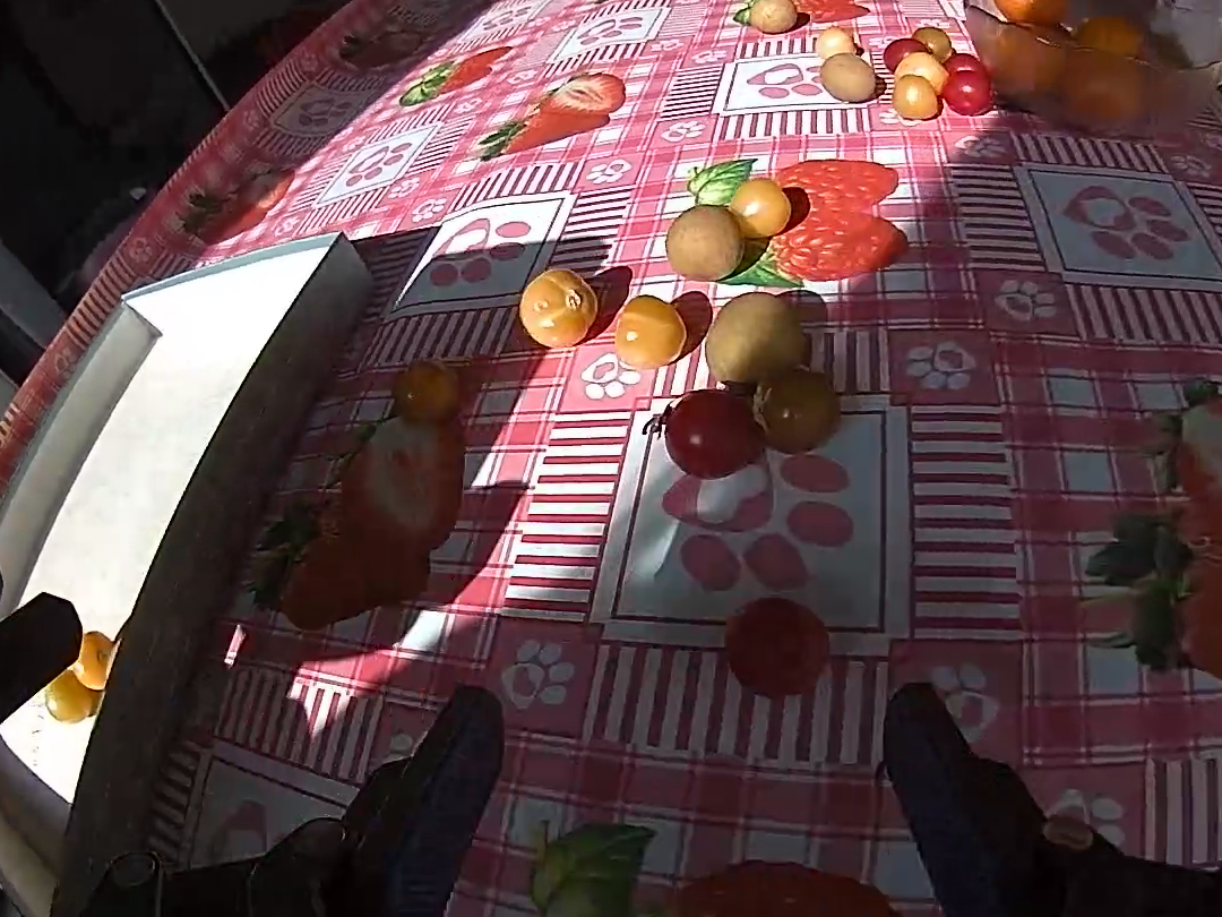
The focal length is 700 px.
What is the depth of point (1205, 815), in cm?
10.8
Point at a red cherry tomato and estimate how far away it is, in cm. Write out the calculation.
Location: (774, 637)
Edges: (725, 646), (828, 646)
Span in the image = 828 - 725 = 103 px
Physical span ≈ 2.1 cm
Depth = focal length * physical span / span in the image = 700 * 2.1 / 103 = 14.3 cm
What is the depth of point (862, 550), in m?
0.16
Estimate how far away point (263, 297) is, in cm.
28.1
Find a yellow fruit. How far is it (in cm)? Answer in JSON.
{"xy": [95, 648], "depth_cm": 18.3}
